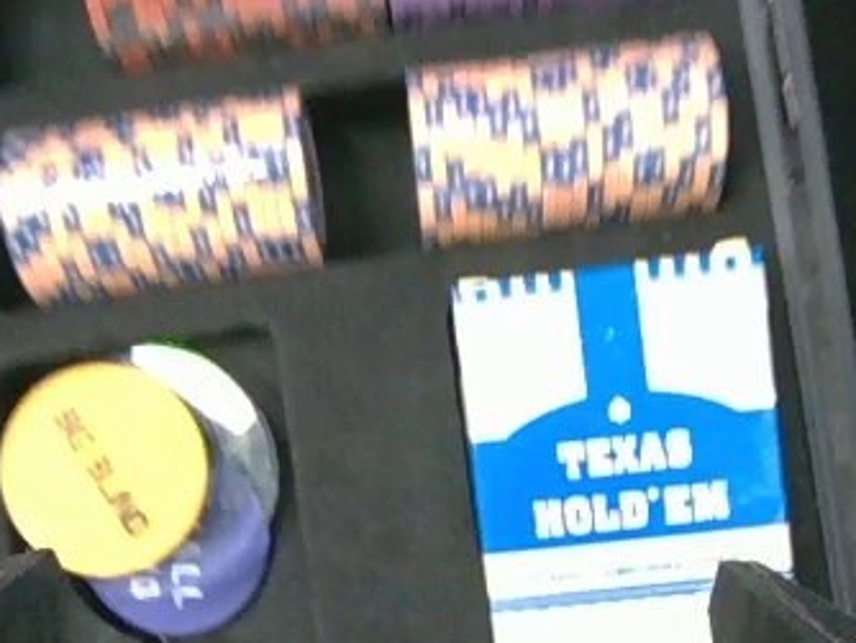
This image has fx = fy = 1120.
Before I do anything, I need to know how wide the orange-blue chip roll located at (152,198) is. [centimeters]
About 3.9 centimeters.
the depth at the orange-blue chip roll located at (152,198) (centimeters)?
About 24.1 centimeters from the camera.
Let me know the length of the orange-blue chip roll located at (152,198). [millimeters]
It comes to about 68 millimeters.
